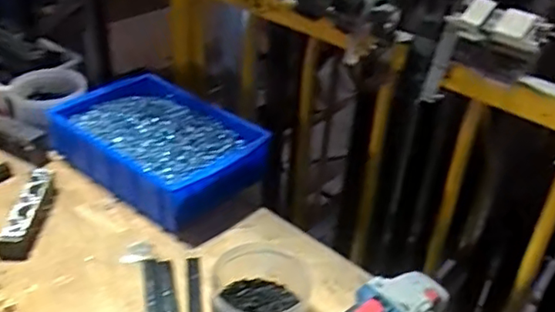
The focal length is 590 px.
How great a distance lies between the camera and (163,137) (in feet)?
3.08

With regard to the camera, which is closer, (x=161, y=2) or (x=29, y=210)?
(x=29, y=210)

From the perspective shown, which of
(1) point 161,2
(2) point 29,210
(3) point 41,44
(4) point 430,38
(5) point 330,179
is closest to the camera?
(4) point 430,38

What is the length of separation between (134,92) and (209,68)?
0.30 m

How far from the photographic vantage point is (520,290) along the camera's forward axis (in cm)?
88.9

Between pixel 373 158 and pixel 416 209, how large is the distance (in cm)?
22.3

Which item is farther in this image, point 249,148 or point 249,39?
point 249,39

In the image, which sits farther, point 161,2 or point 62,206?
point 161,2

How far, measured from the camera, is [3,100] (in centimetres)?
101.6

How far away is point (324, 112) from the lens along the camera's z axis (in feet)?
5.98

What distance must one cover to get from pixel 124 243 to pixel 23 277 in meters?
0.13

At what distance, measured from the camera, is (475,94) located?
0.76 m

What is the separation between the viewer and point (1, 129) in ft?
3.22

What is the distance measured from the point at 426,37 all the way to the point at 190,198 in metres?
0.38

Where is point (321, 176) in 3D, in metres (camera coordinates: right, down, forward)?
(0.153, 0.069, 2.040)

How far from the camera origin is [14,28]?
1148 mm

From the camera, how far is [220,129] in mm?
954

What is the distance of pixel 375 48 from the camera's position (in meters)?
0.82

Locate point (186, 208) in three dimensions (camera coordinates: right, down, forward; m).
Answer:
(-0.129, 0.074, 0.831)

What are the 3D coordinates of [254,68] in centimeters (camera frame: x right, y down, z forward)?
(-4.4, -17.0, 114.3)

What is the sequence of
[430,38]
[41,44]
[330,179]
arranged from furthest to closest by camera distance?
[330,179] → [41,44] → [430,38]

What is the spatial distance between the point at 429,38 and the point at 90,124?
1.790 ft

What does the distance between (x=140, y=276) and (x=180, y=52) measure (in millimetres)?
636
